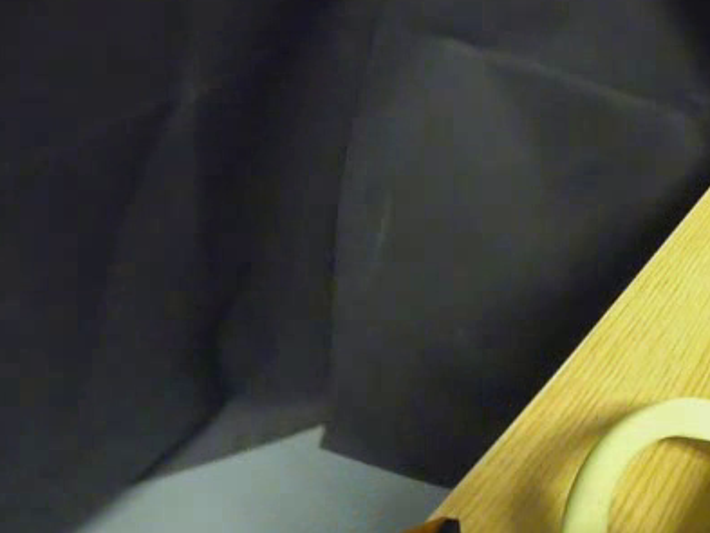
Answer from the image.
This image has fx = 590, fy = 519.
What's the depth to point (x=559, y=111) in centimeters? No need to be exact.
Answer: Measured from the camera, point (x=559, y=111) is 55 cm away.
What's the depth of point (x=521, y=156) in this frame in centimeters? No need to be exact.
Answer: In camera coordinates, point (x=521, y=156) has a depth of 58 cm.
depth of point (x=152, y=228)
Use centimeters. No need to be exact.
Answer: Seen from the camera, point (x=152, y=228) lies at a depth of 52 cm.
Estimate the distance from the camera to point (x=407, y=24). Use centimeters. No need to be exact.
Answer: Relative to the camera, point (x=407, y=24) sits at a depth of 52 cm.
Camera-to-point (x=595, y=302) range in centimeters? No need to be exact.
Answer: The distance between the camera and point (x=595, y=302) comes out to 65 cm.
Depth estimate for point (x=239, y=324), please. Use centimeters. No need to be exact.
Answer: Point (x=239, y=324) appears at a camera distance of 71 cm.
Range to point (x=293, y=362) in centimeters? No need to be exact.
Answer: Relative to the camera, point (x=293, y=362) sits at a depth of 81 cm.
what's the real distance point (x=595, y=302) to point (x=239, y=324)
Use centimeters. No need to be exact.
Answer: The Euclidean distance from point (x=595, y=302) to point (x=239, y=324) measures 44 cm.
